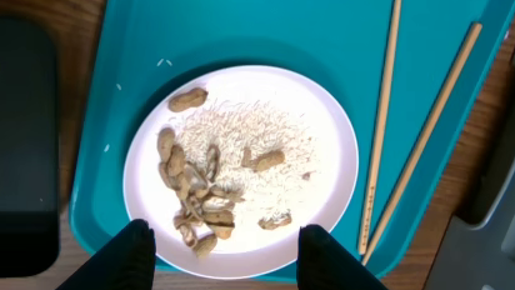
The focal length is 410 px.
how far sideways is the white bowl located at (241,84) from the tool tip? right: 0.012 metres
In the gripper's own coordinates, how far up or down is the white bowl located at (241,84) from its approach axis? down: 0.055 metres
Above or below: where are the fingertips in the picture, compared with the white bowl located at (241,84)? below
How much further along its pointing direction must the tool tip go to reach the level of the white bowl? approximately 0.210 metres
